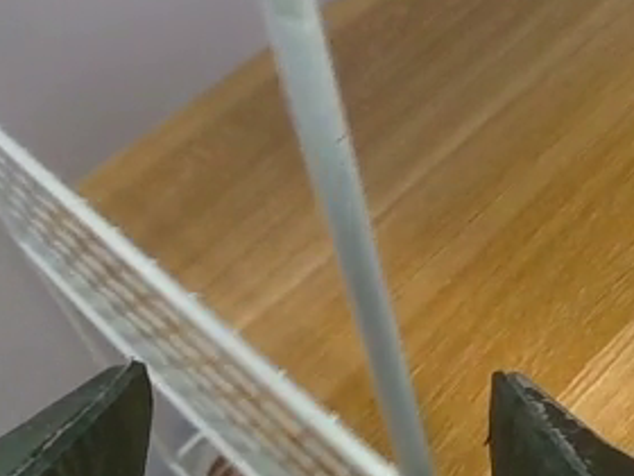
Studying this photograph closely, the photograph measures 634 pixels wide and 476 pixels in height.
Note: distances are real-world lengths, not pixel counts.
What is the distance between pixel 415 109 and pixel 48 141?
0.583 ft

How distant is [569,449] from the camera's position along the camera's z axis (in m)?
0.105

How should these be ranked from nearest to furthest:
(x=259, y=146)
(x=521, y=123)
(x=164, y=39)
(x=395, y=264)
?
(x=395, y=264) → (x=521, y=123) → (x=259, y=146) → (x=164, y=39)

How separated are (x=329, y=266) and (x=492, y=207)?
4.9 centimetres

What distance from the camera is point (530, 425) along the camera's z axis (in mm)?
116

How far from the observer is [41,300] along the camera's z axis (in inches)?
15.45

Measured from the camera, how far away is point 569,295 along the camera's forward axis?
0.222m

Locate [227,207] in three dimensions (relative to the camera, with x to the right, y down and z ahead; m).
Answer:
(-0.027, -0.009, 0.270)

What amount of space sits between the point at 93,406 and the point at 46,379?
295 mm

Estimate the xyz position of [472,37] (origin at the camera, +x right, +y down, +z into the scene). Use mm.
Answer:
(53, -68, 297)

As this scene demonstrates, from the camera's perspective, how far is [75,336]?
0.418 meters

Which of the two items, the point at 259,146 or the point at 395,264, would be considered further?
the point at 259,146

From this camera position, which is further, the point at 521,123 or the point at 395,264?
the point at 521,123

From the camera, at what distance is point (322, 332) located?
9.12 inches

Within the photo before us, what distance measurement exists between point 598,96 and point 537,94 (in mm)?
19

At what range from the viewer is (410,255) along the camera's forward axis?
242mm

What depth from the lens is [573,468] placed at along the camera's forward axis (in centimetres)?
9.8
